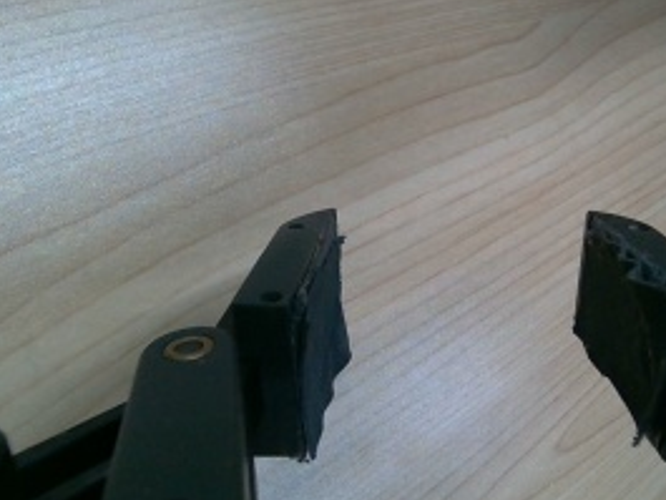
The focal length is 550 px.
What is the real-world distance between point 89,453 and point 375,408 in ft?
0.272

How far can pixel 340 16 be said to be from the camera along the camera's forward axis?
0.459ft

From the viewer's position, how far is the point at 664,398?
0.072 meters

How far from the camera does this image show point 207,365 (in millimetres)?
72

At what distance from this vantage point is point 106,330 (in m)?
0.120

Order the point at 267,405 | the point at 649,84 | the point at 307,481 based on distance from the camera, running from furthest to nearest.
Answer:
1. the point at 649,84
2. the point at 307,481
3. the point at 267,405

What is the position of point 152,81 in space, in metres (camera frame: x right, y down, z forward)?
(-0.038, -0.036, 0.123)

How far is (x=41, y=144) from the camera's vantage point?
0.115 meters

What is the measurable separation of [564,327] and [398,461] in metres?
0.070

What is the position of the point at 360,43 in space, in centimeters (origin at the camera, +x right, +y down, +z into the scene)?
(0.7, -5.4, 14.2)

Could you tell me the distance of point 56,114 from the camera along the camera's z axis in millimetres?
116

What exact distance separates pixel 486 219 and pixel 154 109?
93 mm

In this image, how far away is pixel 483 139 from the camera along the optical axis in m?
0.158

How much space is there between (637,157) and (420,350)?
112 millimetres

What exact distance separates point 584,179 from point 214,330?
0.470ft

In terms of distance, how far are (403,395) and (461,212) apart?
54mm

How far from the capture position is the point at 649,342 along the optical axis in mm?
75

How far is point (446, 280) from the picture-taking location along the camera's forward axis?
0.153 meters

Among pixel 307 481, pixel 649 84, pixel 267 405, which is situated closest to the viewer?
pixel 267 405

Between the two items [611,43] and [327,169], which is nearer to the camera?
[327,169]

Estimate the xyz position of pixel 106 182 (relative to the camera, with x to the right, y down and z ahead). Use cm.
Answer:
(-4.6, -1.4, 11.9)

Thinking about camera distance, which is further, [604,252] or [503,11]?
[503,11]

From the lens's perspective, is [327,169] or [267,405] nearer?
[267,405]
